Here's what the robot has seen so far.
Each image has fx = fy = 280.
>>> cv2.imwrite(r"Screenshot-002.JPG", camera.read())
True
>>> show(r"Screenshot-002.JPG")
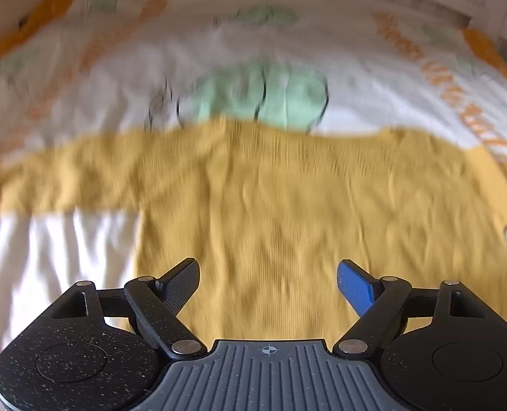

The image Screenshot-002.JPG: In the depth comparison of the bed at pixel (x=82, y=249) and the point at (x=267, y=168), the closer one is the bed at pixel (x=82, y=249).
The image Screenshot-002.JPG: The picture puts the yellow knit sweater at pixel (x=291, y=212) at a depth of 9.9 in.
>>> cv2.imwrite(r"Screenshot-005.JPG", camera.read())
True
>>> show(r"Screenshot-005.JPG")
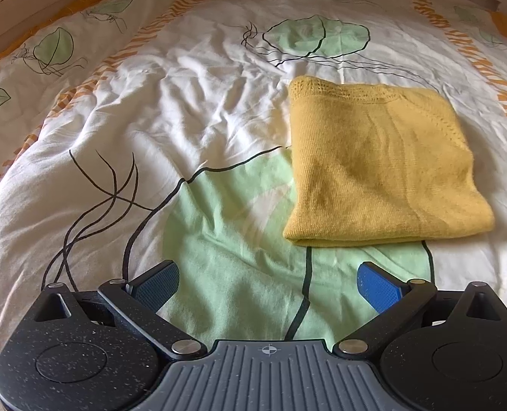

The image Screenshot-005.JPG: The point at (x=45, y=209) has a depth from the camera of 6.4 in.
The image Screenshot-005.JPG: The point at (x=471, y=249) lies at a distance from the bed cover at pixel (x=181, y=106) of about 14.5 in.
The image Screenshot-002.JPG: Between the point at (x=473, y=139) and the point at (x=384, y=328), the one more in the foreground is the point at (x=384, y=328).
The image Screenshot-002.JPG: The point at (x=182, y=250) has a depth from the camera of 9.0 in.
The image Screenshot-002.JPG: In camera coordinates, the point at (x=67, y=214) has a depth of 9.7 in.
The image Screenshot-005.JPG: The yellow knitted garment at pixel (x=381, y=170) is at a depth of 9.3 in.
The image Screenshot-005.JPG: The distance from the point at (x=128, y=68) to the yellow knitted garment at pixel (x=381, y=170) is 18.2 in.
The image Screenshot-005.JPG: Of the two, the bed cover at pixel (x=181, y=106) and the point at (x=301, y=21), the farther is the point at (x=301, y=21).
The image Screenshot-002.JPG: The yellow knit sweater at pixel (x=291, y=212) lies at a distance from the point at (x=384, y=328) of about 7.4 in.
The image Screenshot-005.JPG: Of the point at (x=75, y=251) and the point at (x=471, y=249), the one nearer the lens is the point at (x=75, y=251).
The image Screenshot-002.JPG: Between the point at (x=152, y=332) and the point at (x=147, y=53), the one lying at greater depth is the point at (x=147, y=53).
